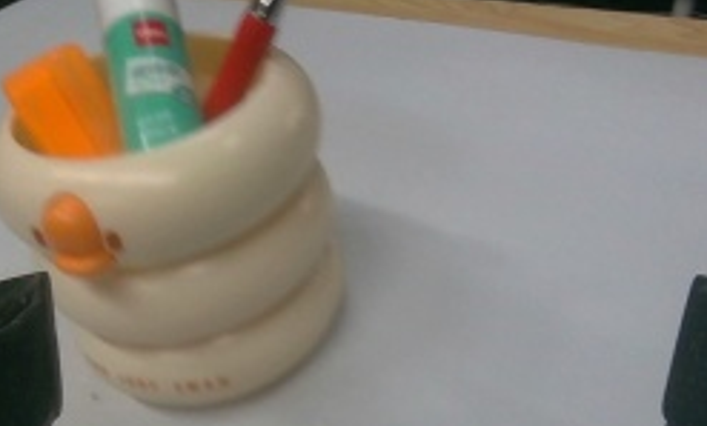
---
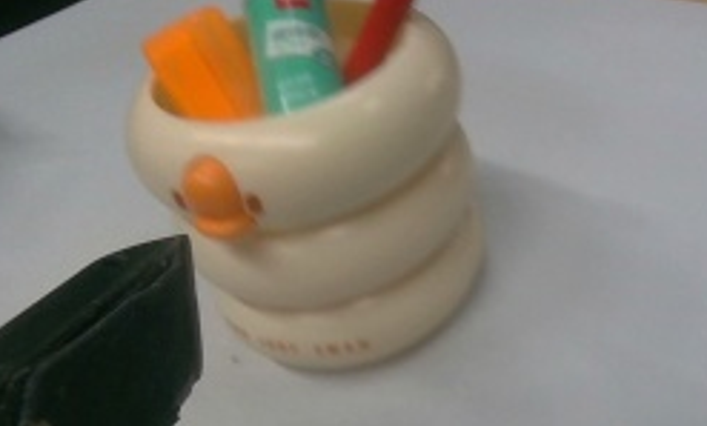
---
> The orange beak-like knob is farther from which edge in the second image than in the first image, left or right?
Left
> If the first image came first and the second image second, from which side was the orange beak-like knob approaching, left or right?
Left
